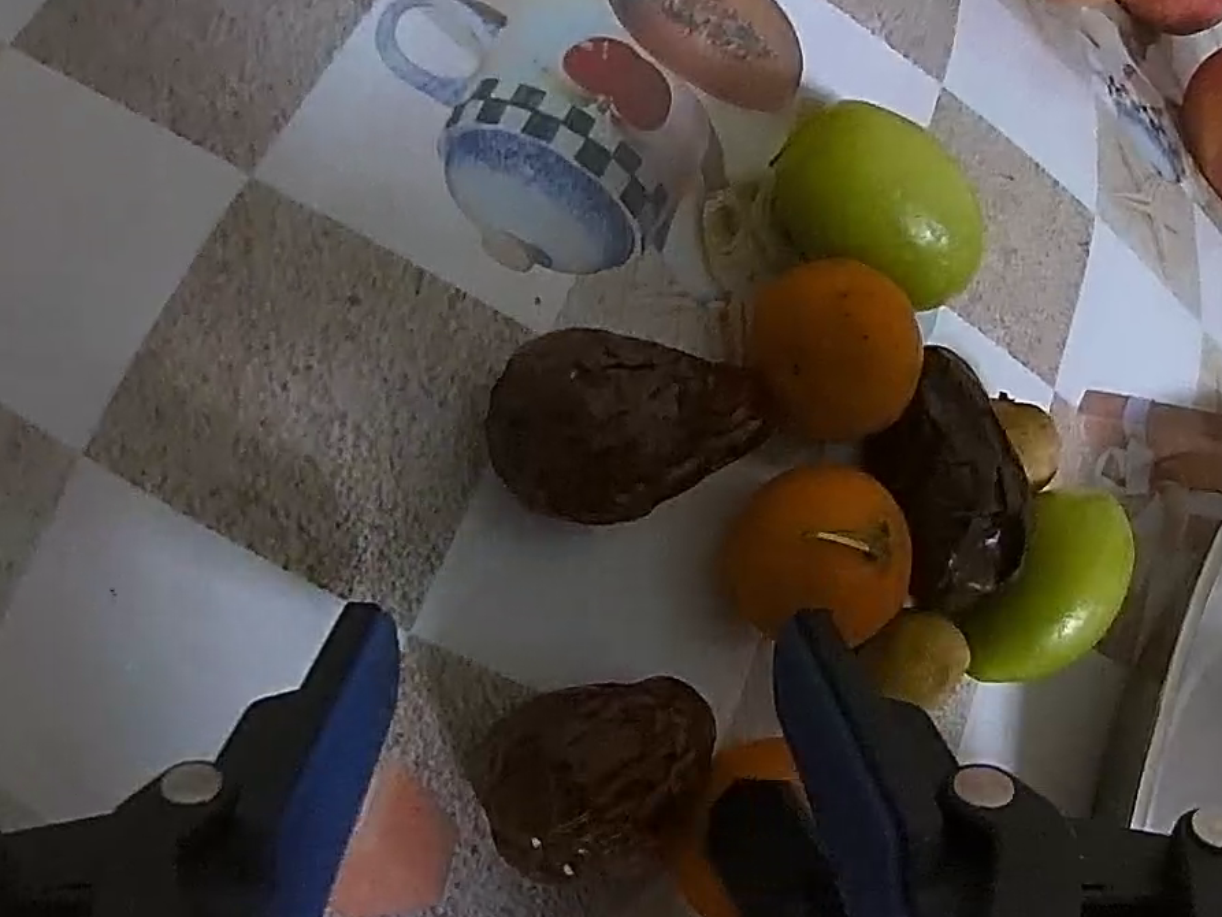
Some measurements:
Q: Is the wrinkled dark-brown fruit at 605,427's width bigger than 7 cm? Return JSON.
A: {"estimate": false}
Q: between the wrinkled dark-brown fruit at 605,427 and the dark wrinkled fruit at 947,464 which is further from camera
Return JSON.
A: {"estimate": "dark wrinkled fruit"}
